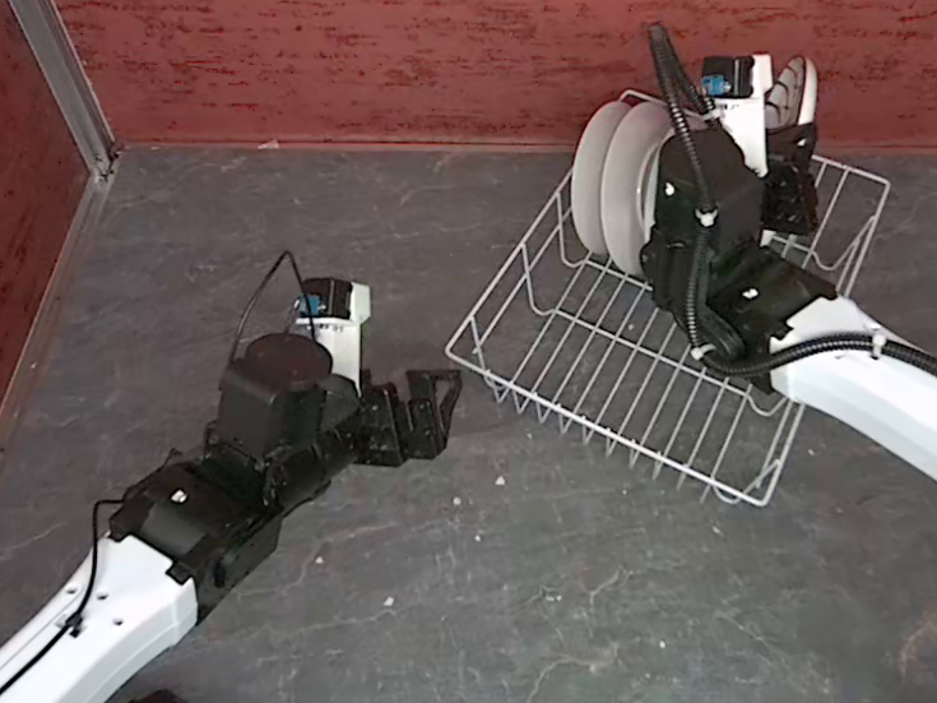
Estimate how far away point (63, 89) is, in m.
1.194
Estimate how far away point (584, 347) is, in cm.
101.9
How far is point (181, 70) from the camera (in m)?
1.185
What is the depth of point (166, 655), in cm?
83.3
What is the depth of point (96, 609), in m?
0.505
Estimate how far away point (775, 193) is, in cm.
70.6
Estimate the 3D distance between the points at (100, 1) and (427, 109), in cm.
42.0
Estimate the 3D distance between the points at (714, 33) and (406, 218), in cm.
44.8
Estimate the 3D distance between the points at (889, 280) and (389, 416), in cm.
70.3
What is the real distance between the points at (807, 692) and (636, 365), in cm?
34.6
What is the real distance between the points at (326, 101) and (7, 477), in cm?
58.2
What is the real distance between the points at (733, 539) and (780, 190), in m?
0.393
